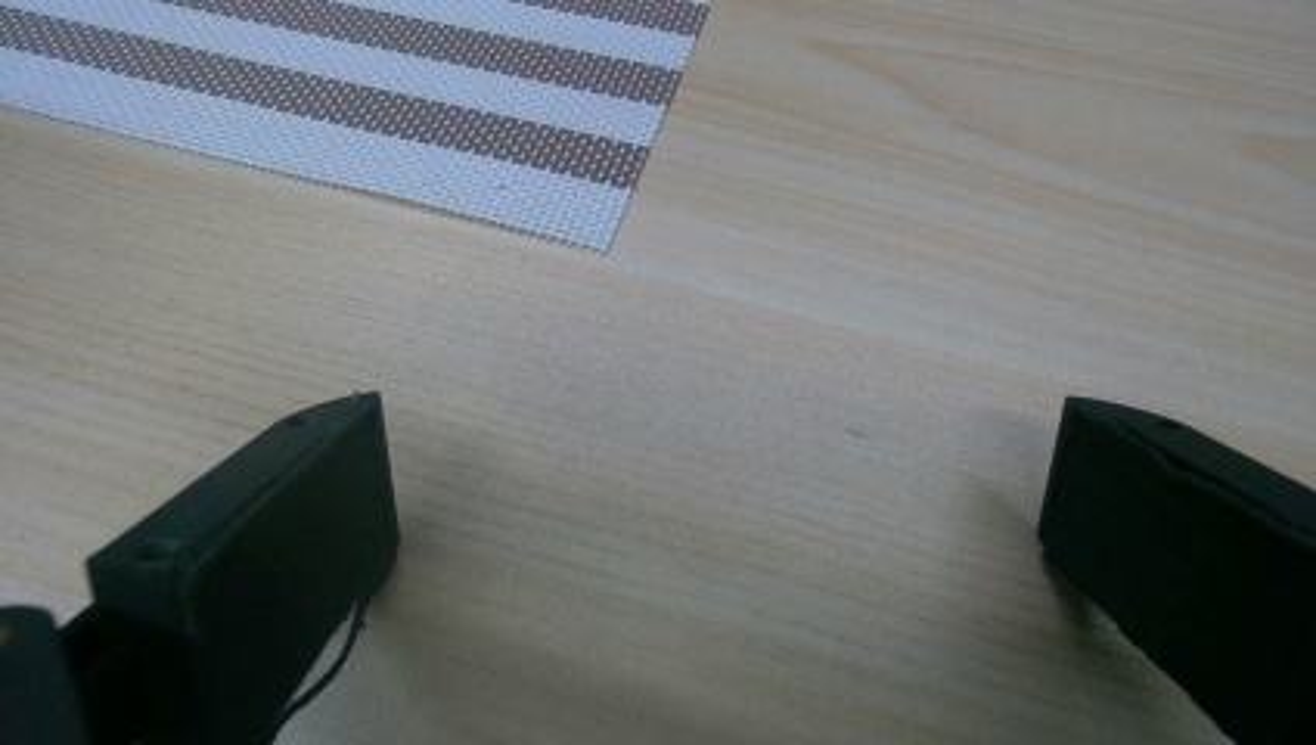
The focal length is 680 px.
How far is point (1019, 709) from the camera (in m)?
0.086
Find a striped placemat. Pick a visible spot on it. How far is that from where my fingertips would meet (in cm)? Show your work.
Where the fingertips would meet: pixel (710, 411), depth ~ 11.2 cm
Striped placemat: pixel (473, 107), depth ~ 13.5 cm
Forward = object depth - fingertip depth = 13.5 - 11.2 = 2.3 cm
Right of the fingertips ~ -4.6 cm
Down from the fingertips ~ -6.0 cm
Total distance = sqrt(forward**2 + right**2 + down**2) = sqrt(2.3**2 + (-4.6)**2 + (-6.0)**2) = 7.9 cm
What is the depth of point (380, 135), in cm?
13.1
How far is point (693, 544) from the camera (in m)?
0.095
